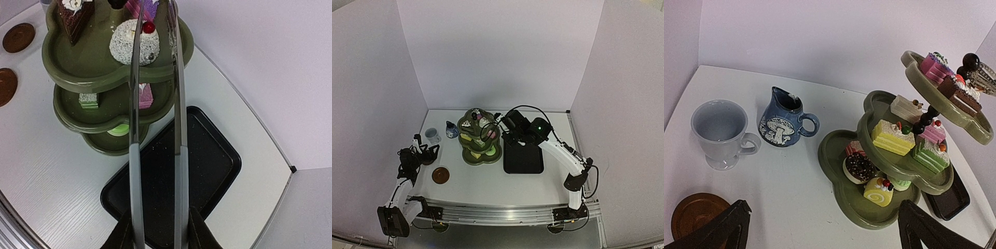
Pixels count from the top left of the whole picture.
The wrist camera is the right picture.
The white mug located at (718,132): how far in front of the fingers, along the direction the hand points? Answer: About 16.7 cm.
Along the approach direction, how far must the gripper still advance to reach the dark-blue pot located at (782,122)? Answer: About 22.6 cm.
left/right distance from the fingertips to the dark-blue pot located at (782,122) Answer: 7.9 cm left.
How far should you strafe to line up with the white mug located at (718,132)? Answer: 18.0 cm left.
